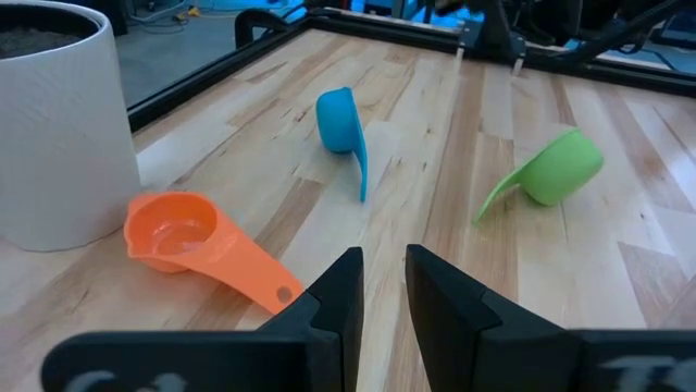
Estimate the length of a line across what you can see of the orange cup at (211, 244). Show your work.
Actual size ≈ 12.2 cm
Edges: (128, 213), (291, 274)
Size in the image = √((291 - 128)² + (274 - 213)²) = 174 px
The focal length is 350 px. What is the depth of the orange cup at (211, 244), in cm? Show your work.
Depth = focal length · actual size / size in the image = 350 · 12.2 / 174 = 24.5 cm
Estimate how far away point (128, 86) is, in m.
2.265
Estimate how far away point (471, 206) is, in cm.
33.2
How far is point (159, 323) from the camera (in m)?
0.222
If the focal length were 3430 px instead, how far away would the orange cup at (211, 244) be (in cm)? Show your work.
Depth = focal length · actual size / size in the image = 3430 · 12.2 / 174 = 240.5 cm
